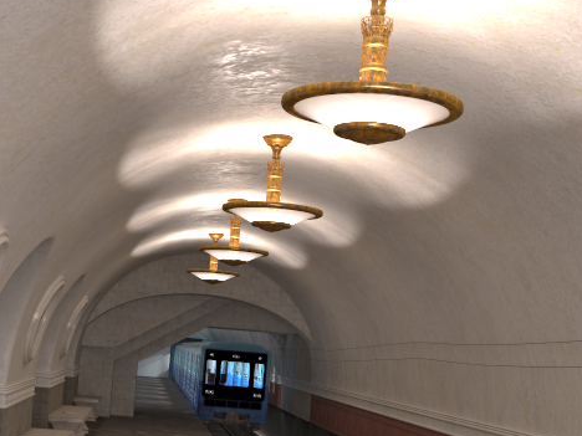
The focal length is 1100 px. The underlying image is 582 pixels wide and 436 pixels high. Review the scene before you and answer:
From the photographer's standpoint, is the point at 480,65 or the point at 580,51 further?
the point at 480,65

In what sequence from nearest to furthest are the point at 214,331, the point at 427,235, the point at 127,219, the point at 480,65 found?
the point at 480,65, the point at 427,235, the point at 127,219, the point at 214,331

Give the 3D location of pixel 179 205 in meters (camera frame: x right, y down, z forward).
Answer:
(-1.60, -0.18, 15.84)

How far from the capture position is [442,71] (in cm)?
802

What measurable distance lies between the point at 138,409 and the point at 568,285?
2201cm

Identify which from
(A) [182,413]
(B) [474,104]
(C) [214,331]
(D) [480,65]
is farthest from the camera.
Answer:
(C) [214,331]

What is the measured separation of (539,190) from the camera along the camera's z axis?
918 centimetres

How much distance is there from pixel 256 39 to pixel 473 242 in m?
4.75

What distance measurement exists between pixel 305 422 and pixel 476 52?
2089 cm

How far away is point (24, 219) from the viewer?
8.93 meters

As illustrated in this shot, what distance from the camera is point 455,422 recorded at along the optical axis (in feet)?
46.2

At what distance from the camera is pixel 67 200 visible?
397 inches

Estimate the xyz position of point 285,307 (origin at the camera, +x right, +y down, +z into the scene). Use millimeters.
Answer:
(-133, 2064, 25447)

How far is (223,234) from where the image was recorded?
67.6 ft

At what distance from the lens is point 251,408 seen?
3314cm

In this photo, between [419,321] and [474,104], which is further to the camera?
[419,321]

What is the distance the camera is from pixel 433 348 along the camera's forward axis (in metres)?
15.1

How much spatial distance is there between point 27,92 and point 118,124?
98.8 inches

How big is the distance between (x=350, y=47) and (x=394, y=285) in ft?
26.8

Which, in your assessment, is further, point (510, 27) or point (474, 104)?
point (474, 104)

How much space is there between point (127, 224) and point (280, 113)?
579 cm

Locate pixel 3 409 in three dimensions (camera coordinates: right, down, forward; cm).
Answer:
(-329, 218, 1226)

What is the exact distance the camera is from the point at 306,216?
10944 millimetres
